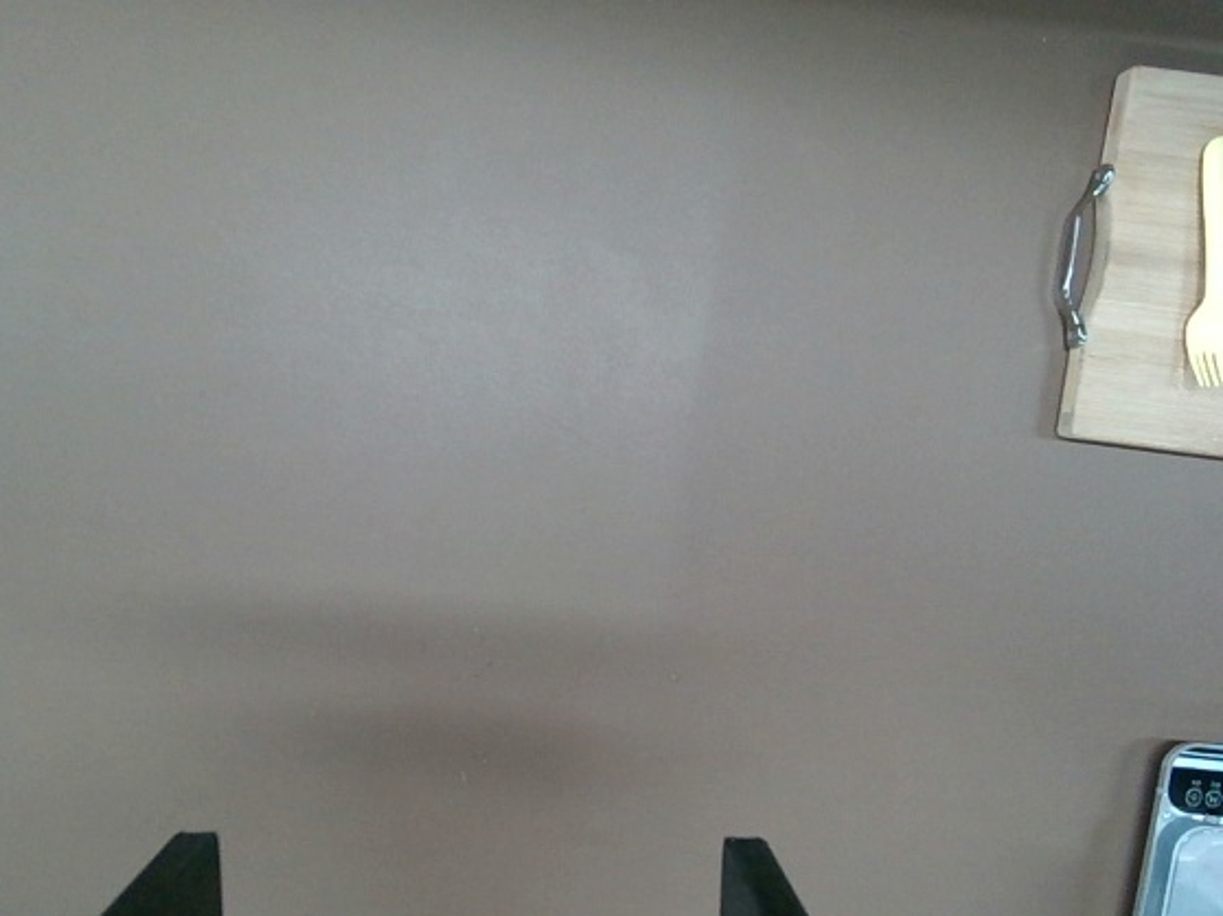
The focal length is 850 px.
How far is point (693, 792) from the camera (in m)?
0.588
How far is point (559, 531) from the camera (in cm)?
56.4
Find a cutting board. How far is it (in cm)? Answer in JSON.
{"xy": [1132, 393], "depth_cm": 56.7}
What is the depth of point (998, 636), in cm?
58.8
